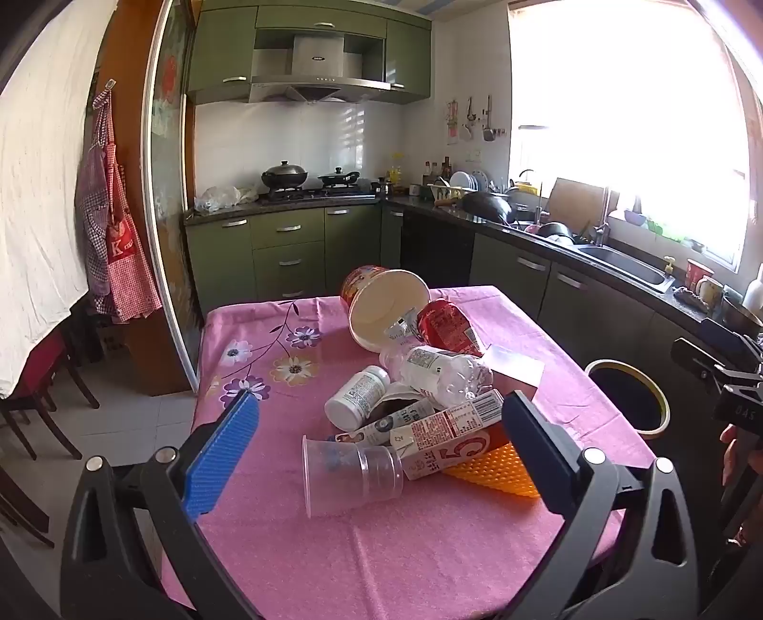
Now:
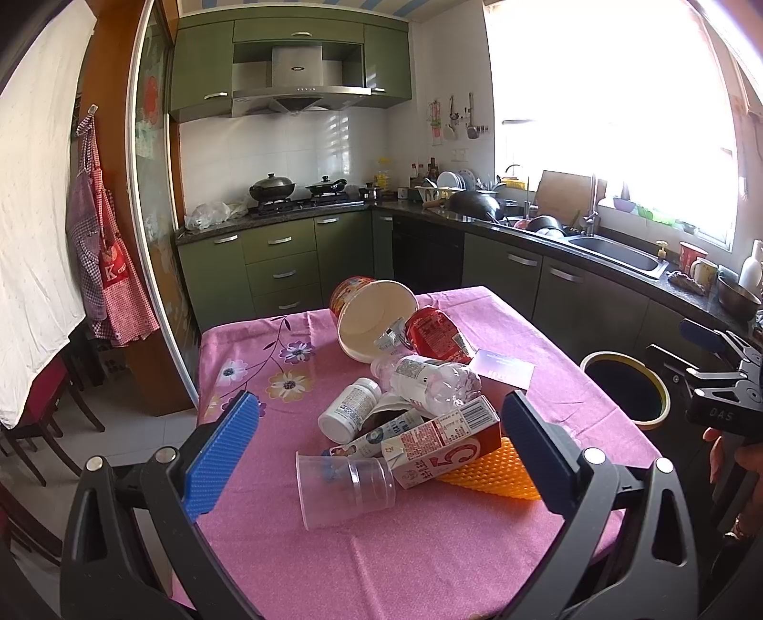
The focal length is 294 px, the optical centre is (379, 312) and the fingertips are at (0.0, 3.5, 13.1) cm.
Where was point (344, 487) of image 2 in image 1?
[348, 476]
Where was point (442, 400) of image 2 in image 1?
[455, 391]
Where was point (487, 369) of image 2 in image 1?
[499, 364]
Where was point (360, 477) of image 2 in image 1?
[368, 465]
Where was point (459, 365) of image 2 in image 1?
[473, 357]
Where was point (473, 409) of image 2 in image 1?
[485, 402]
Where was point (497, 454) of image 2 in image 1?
[504, 450]
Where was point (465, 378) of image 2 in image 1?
[477, 371]
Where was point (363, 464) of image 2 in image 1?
[371, 451]
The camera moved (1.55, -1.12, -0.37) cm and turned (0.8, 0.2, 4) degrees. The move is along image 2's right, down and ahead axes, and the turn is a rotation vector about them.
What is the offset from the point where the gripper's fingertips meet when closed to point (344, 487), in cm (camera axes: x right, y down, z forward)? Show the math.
In image 1: (348, 476)
Lens distortion: too large to triangulate
Estimated depth ≈ 21.1 cm
Right of the camera ≈ -2.8 cm
Down from the camera ≈ 14.4 cm
Offset = (right, down, depth) − fingertips = (-2.8, 14.4, 21.1) − (0.0, 3.5, 13.1) = (-2.8, 10.9, 8.0) cm
Would closing now pinch that exact spot? no
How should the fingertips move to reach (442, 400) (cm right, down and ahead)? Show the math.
In image 1: (455, 391)
Lens distortion: small
With the camera's turn undone = (455, 391) rotated by (-0.8, -0.2, -4) degrees = (460, 390)
Parallax in x = 460 − 442 = 18 px
Pixels from centre = 460 − 379 = 81 px
Depth = (focal length × move right − pixels from centre × move ahead) / parallax = (294 × 1.55 − 81 × (-0.37)) / 18 = (455.7 − (-29.97)) / 18 = 485.67 / 18 = 27.0 cm
Right of the camera ≈ 6.1 cm
Down from the camera ≈ 8.5 cm
Offset = (right, down, depth) − fingertips = (6.1, 8.5, 27.0) − (0.0, 3.5, 13.1) = (6.1, 5.0, 13.9) cm
Would closing now pinch that exact spot? no
